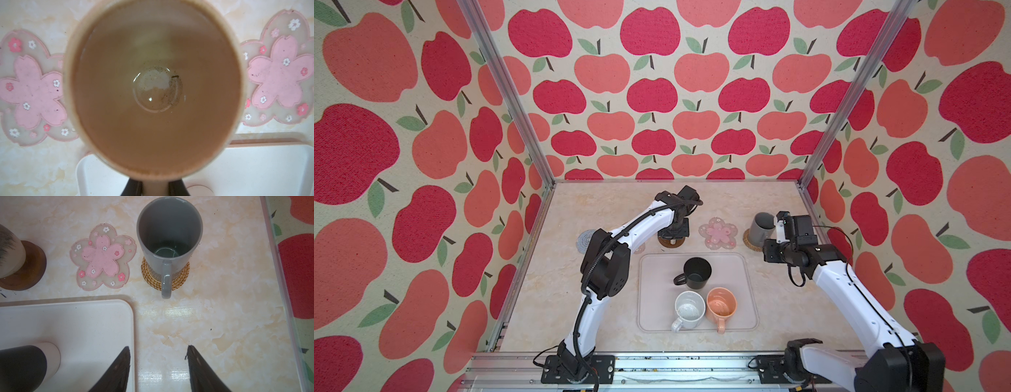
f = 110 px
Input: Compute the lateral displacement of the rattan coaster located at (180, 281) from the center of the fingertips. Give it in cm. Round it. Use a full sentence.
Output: The side-to-side move that centers the gripper on the rattan coaster located at (180, 281) is 5 centimeters right.
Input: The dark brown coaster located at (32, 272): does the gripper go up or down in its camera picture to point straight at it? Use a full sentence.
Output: Going by the hand-eye camera, the hand must shift toward the dark brown coaster located at (32, 272) up.
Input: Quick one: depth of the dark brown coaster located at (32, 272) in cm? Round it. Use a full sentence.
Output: The range from the camera to the dark brown coaster located at (32, 272) is 24 centimeters.
